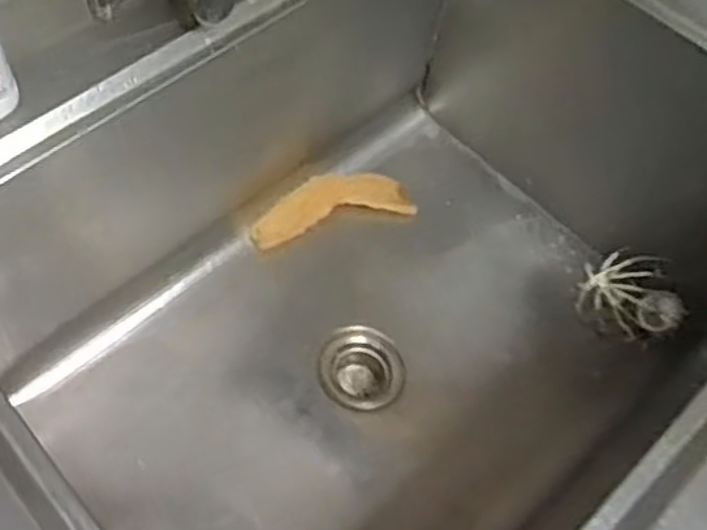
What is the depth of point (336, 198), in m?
1.17
